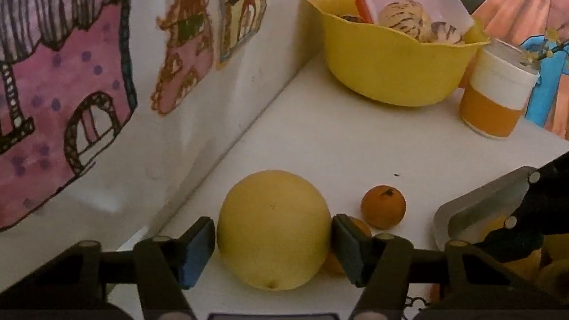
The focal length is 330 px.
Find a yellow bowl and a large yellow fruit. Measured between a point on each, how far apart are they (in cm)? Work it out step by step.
Yellow bowl: pixel (381, 63), depth ≈ 29.8 cm
Large yellow fruit: pixel (273, 221), depth ≈ 13.5 cm
Difference across the image ≈ 14.9 cm
Depth difference = 29.8 - 13.5 = 16.3 cm
Total distance = √(difference across the image² + depth difference²) = √(14.9² + 16.3²) = 22.1 cm
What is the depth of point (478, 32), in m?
0.314
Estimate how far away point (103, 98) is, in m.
0.096
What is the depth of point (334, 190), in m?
0.230
